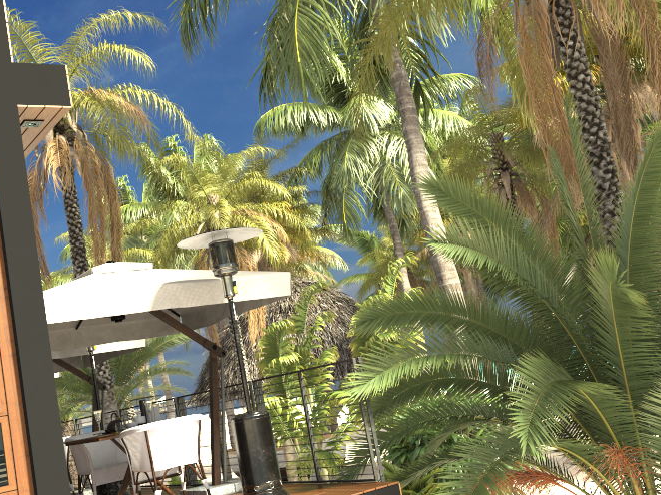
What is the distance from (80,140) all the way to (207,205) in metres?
3.83

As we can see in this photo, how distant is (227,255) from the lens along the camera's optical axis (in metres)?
7.08

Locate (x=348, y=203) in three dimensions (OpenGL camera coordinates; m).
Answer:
(0.65, 1.58, -32.08)

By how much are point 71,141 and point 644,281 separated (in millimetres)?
17802

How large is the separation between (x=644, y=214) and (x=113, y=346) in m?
6.23

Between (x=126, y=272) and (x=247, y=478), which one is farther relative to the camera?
(x=126, y=272)

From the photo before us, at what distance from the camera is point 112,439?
7.78 metres

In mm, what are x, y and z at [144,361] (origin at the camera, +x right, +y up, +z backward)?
(-4581, -2808, -21961)

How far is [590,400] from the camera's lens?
23.2 ft

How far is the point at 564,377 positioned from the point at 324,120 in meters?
26.3

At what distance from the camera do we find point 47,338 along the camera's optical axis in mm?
5605

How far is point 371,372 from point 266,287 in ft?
4.28

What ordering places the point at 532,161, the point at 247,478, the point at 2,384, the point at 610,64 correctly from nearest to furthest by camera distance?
the point at 2,384 < the point at 247,478 < the point at 610,64 < the point at 532,161

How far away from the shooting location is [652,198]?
7022 millimetres

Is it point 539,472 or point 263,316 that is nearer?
point 539,472

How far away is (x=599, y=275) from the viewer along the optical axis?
22.0 feet

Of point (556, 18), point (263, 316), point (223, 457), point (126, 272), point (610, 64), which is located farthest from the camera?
point (263, 316)

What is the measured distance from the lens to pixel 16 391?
550 cm

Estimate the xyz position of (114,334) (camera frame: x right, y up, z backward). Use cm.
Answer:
(-230, -92, -949)

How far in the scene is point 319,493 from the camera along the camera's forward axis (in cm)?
703

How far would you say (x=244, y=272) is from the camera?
8045mm

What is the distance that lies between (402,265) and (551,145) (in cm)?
751

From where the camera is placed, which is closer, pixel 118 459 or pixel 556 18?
pixel 118 459
